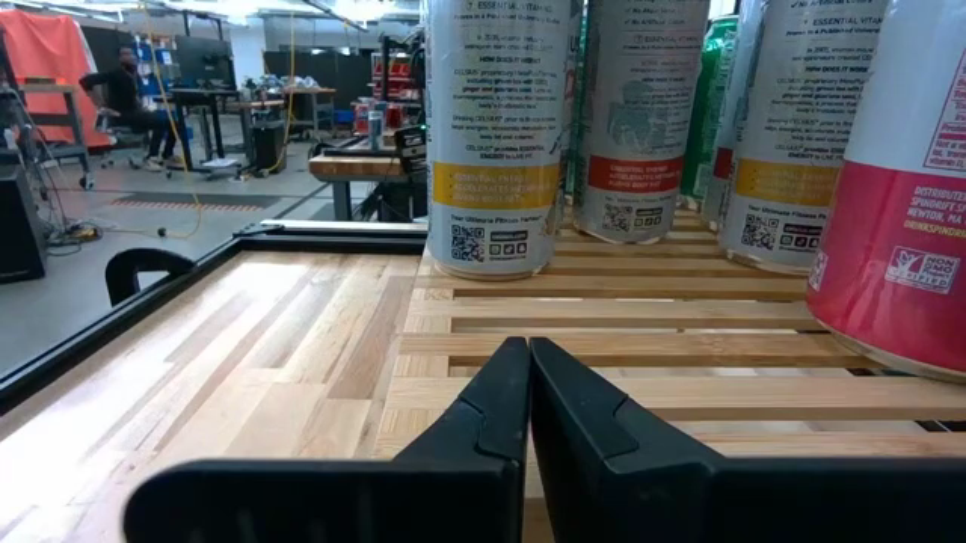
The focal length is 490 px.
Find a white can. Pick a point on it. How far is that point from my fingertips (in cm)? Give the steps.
Where the fingertips would meet: at (531, 361), depth: about 11.0 cm
White can: at (498, 39), depth: about 17.4 cm
Ahead = object depth - fingertip depth = 17.4 - 11.0 = 6.4 cm
Right of the fingertips: about -0.6 cm
Down from the fingertips: about -10.3 cm
Distance = sqrt(ahead^2 + right^2 + down^2) = sqrt(6.4^2 + (-0.6)^2 + (-10.3)^2) = 12.1 cm
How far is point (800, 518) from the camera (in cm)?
3.6
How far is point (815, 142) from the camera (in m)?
0.206
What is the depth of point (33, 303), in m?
2.516
